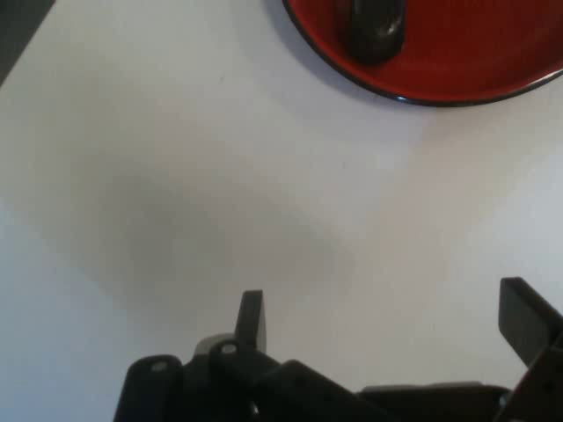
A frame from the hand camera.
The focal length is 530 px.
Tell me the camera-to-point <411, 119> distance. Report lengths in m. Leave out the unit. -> 0.374
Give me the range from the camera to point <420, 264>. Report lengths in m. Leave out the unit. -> 0.380
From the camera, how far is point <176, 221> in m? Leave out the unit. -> 0.404
